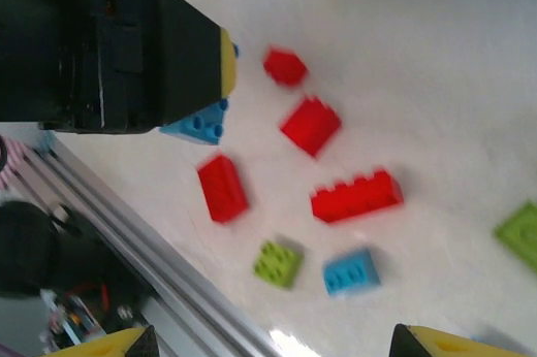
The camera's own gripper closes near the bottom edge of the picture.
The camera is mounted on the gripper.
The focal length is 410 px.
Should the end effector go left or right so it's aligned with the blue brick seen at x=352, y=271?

right

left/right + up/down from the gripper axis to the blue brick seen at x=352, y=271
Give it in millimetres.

58 mm right, 102 mm down

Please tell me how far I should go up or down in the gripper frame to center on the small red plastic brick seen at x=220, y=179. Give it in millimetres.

84 mm down

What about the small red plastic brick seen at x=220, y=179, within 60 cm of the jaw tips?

yes

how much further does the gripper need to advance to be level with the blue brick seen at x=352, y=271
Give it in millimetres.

approx. 165 mm

